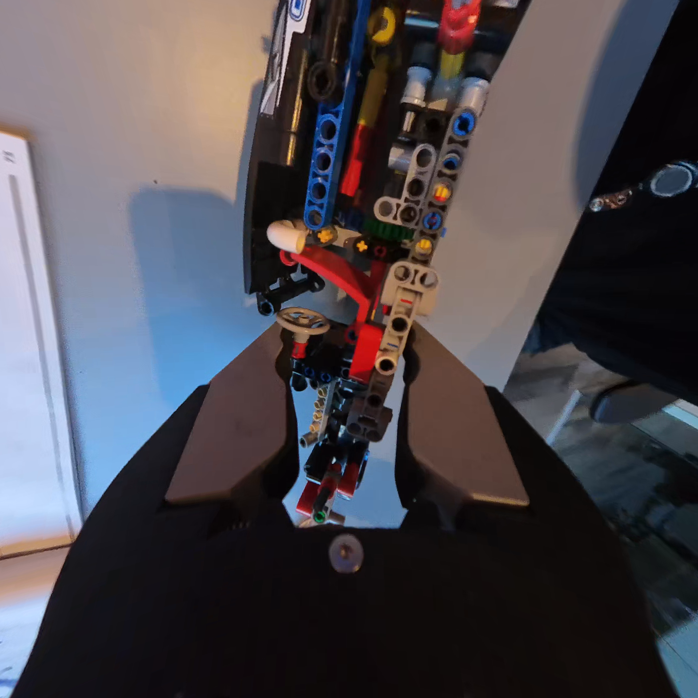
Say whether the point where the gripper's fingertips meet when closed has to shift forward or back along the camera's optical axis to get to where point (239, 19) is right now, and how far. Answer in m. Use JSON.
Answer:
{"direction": "back", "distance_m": 0.036}

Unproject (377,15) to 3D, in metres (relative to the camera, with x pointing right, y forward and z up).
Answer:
(0.008, 0.084, 0.096)

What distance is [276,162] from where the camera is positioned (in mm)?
96

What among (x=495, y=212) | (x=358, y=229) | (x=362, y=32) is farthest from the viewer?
(x=495, y=212)

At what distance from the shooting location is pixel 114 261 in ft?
0.457

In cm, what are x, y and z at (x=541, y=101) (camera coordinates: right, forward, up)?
(11.6, 17.6, 14.9)

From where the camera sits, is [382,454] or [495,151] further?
[382,454]

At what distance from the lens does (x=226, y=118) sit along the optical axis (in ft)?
0.423

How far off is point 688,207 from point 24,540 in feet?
1.696

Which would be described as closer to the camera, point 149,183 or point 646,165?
point 149,183

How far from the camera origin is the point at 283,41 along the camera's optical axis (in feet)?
0.281

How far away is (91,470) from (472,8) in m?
0.276

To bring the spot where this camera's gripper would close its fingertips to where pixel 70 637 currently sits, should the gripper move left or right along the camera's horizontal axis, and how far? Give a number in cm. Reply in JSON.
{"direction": "left", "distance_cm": 4.1}

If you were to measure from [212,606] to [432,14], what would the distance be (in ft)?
0.443

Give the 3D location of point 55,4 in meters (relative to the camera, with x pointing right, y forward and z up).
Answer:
(-0.099, 0.099, 0.117)

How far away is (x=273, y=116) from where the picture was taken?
9.3 cm

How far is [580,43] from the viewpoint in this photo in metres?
0.168

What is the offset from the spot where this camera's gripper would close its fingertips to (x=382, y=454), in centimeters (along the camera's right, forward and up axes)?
(3.3, 13.7, -11.9)

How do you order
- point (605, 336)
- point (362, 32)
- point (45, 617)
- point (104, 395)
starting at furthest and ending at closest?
point (605, 336) → point (104, 395) → point (362, 32) → point (45, 617)

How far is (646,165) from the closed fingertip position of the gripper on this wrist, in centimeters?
26.7

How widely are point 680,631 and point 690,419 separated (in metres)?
1.201

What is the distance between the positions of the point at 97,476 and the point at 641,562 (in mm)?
4355

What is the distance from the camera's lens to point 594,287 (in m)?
0.306

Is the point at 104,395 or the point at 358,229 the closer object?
the point at 358,229

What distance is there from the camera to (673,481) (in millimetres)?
2844

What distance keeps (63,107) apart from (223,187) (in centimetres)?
5.8

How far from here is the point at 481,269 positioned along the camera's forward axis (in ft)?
0.732
